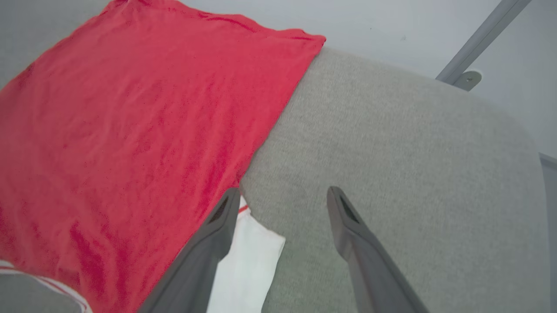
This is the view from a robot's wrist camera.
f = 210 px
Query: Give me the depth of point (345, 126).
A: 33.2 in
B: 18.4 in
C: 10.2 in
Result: C
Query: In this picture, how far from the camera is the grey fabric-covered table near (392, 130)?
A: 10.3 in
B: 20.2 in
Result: A
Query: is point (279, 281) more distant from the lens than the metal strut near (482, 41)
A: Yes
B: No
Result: B
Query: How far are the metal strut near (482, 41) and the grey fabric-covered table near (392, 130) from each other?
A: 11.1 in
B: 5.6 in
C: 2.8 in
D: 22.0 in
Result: A
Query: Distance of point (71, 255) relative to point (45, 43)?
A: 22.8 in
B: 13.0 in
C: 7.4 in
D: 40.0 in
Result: B
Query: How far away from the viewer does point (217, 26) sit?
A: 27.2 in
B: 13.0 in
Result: B
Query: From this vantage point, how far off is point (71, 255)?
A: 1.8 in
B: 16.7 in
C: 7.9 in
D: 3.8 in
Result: C
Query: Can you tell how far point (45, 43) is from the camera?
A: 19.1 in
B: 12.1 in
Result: B
